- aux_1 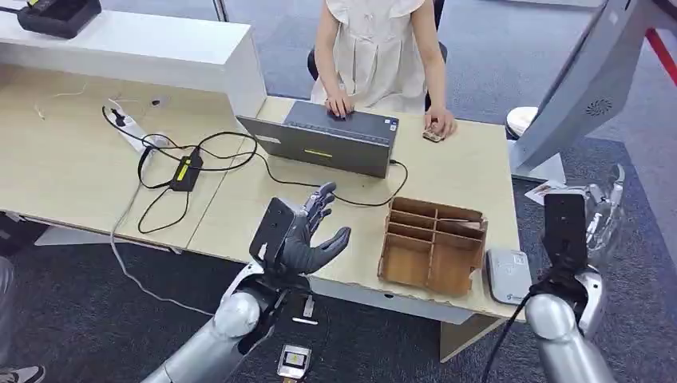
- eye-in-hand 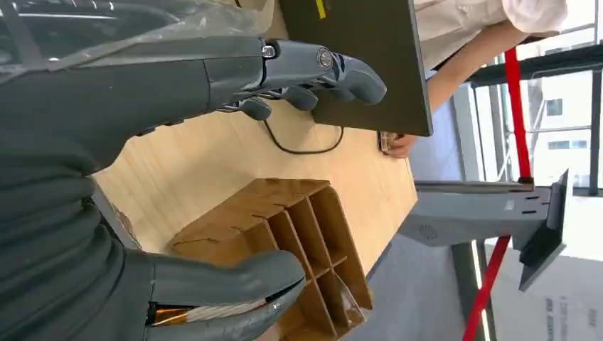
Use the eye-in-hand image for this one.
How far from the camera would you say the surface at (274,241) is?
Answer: 311 millimetres.
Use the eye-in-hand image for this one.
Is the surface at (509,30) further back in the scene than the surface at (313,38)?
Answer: Yep.
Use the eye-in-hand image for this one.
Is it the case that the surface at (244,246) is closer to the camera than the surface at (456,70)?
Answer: Yep.
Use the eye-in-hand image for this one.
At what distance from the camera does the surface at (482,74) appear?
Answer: 2496 millimetres.
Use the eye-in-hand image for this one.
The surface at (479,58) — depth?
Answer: 694 millimetres.
